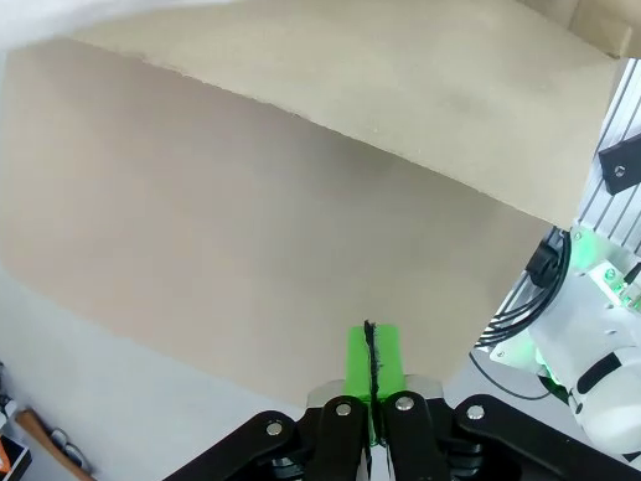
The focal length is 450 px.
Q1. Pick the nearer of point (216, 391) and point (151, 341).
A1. The closer one is point (151, 341).

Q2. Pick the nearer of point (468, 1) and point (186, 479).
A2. The closer one is point (186, 479).

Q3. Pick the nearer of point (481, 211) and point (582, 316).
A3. The closer one is point (481, 211).

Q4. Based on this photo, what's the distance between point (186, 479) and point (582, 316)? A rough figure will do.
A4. Estimated: 21in.

